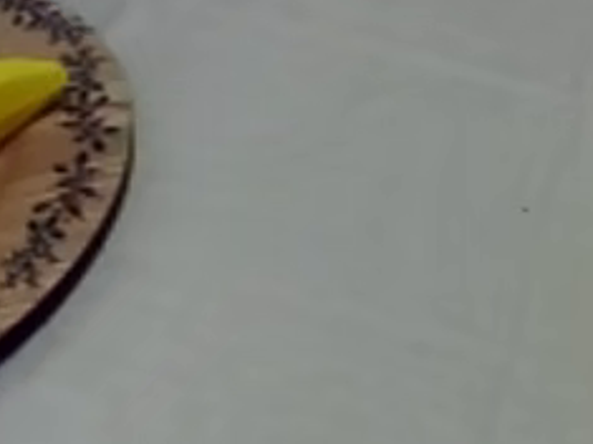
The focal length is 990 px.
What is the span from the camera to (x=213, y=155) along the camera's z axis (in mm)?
414

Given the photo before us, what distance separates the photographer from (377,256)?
0.374 meters

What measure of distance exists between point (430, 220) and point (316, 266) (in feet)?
0.173

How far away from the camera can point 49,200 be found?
0.375 m

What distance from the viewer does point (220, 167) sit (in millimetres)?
408

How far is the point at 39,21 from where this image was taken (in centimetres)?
46.7

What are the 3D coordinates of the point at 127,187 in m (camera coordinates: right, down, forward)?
(-0.069, -0.014, 0.395)

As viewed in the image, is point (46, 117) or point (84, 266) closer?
point (84, 266)

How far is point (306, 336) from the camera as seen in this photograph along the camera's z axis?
34.4cm

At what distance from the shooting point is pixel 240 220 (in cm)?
38.5

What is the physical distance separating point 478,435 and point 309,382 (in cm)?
6.0

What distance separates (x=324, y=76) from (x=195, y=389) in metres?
0.186

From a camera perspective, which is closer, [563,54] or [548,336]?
[548,336]

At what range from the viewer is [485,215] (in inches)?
15.43

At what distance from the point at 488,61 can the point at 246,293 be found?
0.628ft

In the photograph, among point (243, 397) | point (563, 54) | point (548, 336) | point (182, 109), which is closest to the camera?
point (243, 397)

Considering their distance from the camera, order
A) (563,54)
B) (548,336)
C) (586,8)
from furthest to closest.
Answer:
(586,8)
(563,54)
(548,336)

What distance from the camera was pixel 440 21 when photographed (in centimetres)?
49.7

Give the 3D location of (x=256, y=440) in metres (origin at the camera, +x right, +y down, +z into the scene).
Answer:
(-0.014, 0.070, 0.313)

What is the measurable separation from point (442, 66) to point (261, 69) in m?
0.087

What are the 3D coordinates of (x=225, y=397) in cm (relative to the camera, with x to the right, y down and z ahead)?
(-2.4, 5.8, 32.4)

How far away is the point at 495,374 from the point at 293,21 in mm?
231

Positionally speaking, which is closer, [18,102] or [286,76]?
[18,102]
